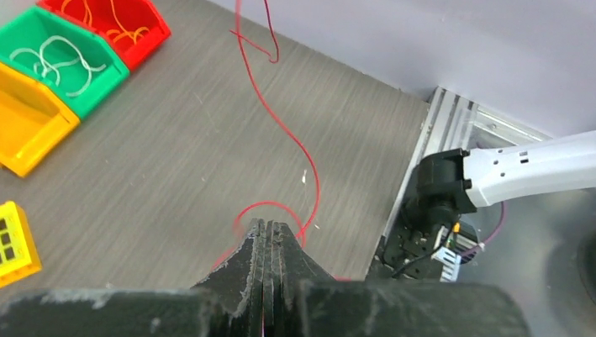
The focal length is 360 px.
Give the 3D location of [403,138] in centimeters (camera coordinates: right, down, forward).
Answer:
(19.4, -5.6, 68.7)

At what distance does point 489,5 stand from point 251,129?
0.437 metres

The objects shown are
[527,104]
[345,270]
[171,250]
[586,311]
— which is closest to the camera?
[171,250]

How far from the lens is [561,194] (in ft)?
2.252

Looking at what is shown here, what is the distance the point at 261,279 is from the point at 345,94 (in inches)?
26.03

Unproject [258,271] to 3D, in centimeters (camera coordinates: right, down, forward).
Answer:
(-1.0, 2.5, 8.8)

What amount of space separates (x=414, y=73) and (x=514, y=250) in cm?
38.1

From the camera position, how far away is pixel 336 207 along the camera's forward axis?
58.8 cm

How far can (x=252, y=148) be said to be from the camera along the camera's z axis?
2.017 ft

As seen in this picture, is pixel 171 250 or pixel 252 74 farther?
pixel 252 74

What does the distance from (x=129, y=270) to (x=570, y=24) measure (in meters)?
0.750

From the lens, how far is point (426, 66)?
740 mm

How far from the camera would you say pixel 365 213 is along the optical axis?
0.593 metres

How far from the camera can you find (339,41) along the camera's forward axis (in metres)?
0.771

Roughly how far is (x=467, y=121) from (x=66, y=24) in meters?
0.739

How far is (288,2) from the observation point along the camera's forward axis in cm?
74.9

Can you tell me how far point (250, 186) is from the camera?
22.77 inches

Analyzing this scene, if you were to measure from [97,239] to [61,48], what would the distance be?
13.84 inches

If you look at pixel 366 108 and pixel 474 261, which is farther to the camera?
pixel 366 108

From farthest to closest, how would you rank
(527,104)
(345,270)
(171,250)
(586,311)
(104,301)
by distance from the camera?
(527,104), (586,311), (345,270), (171,250), (104,301)

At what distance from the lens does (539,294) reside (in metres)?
0.577

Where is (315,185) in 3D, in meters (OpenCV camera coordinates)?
(0.028, 0.028, 0.602)

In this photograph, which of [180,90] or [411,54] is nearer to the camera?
[180,90]
